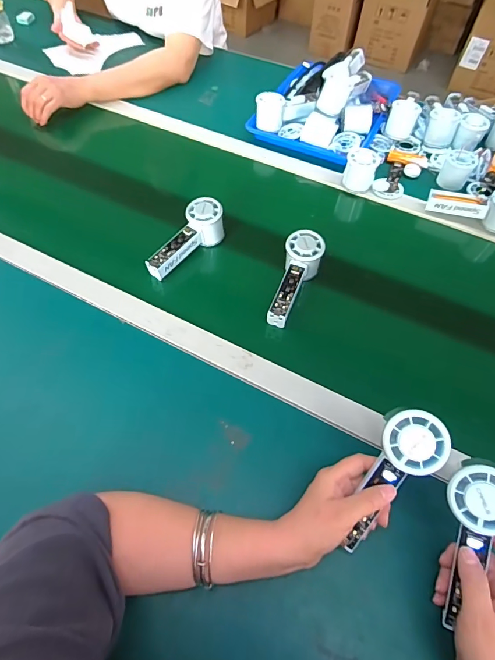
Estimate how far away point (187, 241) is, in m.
0.59
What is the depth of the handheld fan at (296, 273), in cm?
57.7
